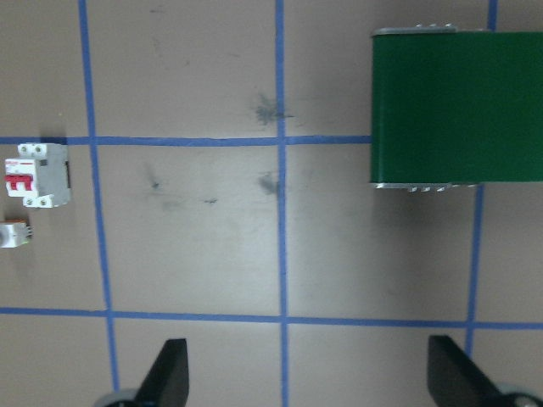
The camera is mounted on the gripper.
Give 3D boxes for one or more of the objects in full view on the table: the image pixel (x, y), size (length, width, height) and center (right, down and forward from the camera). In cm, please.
1. white circuit breaker: [40, 175], [7.5, 4.1, 6.7], [-28.3, -3.4, 48.5] cm

